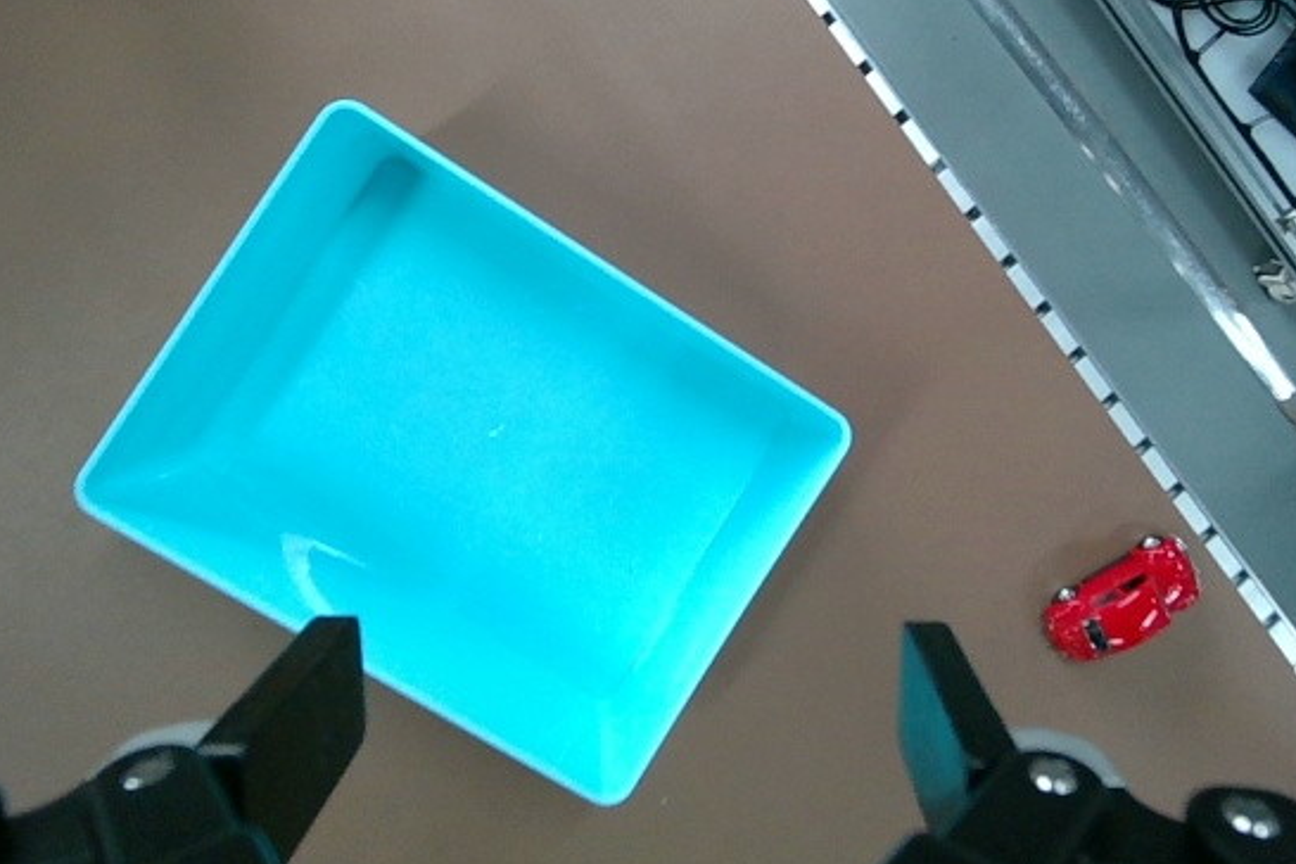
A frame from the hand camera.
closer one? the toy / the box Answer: the box
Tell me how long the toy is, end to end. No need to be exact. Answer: 4in
